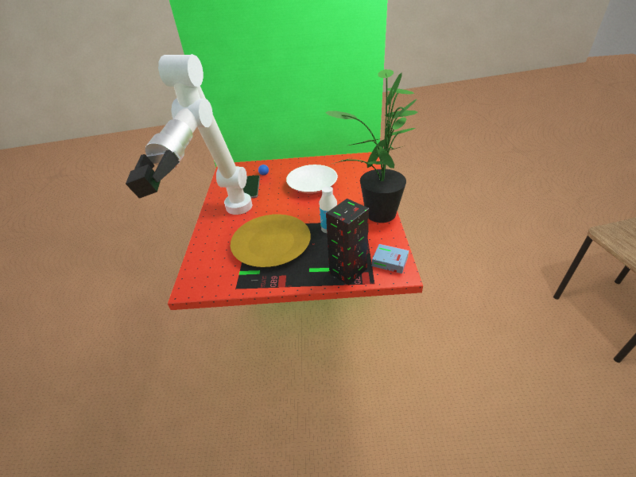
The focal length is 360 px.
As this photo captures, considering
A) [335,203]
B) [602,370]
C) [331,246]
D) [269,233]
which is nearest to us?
[331,246]

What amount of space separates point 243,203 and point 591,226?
232.3cm

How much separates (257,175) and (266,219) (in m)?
0.295

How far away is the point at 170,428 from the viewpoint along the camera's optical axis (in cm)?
151.9

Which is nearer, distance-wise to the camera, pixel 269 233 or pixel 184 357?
pixel 269 233

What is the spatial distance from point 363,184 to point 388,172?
9.7 cm

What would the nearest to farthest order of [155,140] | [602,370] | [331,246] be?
[155,140]
[331,246]
[602,370]

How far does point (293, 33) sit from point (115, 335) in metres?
1.711

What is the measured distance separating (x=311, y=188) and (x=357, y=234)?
18.63 inches

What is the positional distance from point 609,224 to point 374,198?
1318 mm

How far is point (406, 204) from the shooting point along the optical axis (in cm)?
262.2

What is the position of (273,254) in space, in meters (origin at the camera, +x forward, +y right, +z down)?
(1.014, -0.127, 0.046)

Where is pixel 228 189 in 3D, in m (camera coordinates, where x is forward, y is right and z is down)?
(1.136, -0.283, -0.155)

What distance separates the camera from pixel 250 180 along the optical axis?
132.0 centimetres

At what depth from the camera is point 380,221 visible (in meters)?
1.094

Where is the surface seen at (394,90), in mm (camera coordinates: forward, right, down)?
(914, 196, -378)

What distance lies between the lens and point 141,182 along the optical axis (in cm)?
71.4

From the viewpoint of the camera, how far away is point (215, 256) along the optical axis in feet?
3.382

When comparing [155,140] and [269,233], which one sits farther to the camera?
[269,233]

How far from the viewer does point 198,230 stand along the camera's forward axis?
112.9 centimetres

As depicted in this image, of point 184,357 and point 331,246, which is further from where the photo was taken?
point 184,357

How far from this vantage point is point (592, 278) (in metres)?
1.991

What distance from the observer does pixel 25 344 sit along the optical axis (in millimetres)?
1894
